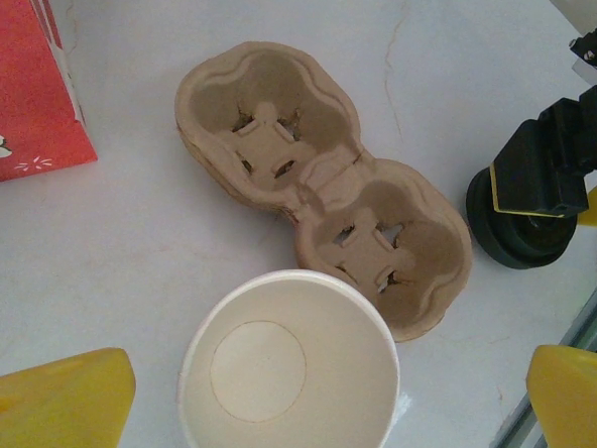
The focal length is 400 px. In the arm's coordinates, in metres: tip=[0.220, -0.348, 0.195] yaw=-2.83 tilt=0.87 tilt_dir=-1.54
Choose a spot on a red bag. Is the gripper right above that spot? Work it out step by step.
Red bag: at (35, 78)
Spot straight below the gripper: (242, 372)
Gap right in the picture ~ -0.113 m
Gap up in the picture ~ 0.123 m
Picture right, in the arm's axes = (cos(yaw), sin(yaw)) = (cos(-2.83), sin(-2.83)) = (-0.952, -0.307)
Picture up, in the arm's axes = (-sin(yaw), cos(yaw)) = (0.307, -0.952)
Move = gap right * picture right + gap up * picture up = -0.113 * (-0.952, -0.307) + 0.123 * (0.307, -0.952) = (0.145, -0.082) m
Goal = tip + move = (0.220, -0.348) + (0.145, -0.082) = (0.365, -0.430) m
Length of the move = sqrt(0.145**2 + (-0.082)**2) = 0.167 m
Lined up (within 0.02 m)? 0.167 >= 0.02, so no
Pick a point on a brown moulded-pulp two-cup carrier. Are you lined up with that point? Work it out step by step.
Brown moulded-pulp two-cup carrier: at (323, 185)
Spot straight below the gripper: (242, 372)
Gap right in the picture ~ 0.035 m
Gap up in the picture ~ 0.108 m
Picture right, in the arm's axes = (cos(yaw), sin(yaw)) = (cos(-2.83), sin(-2.83)) = (-0.952, -0.307)
Picture up, in the arm's axes = (-sin(yaw), cos(yaw)) = (0.307, -0.952)
Move = gap right * picture right + gap up * picture up = 0.035 * (-0.952, -0.307) + 0.108 * (0.307, -0.952) = (0.000, -0.114) m
Goal = tip + move = (0.220, -0.348) + (0.000, -0.114) = (0.220, -0.462) m
Length of the move = sqrt(0.000**2 + (-0.114)**2) = 0.114 m
Lined up (within 0.02 m)? 0.114 >= 0.02, so no
